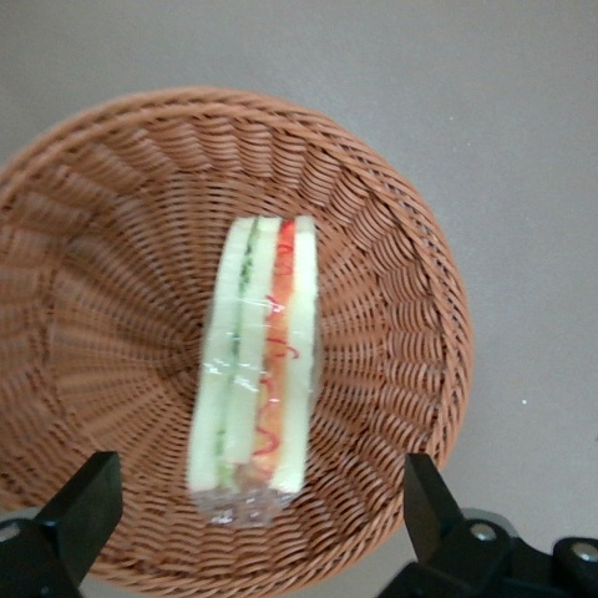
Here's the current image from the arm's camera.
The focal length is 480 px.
How far ahead of the fingertips is the basket seen at (61, 299), measured along the gripper's pointing direction? A rough figure will do. Spell it out. Answer: fourteen centimetres
To get my fingers lined up with the basket seen at (61, 299), which way and how far do I move sideways? A rough figure will do. Spell it out. Answer: left: fourteen centimetres
Using the camera on the wrist, should the hand be nudged up or down to point right at the basket seen at (61, 299)? Answer: up
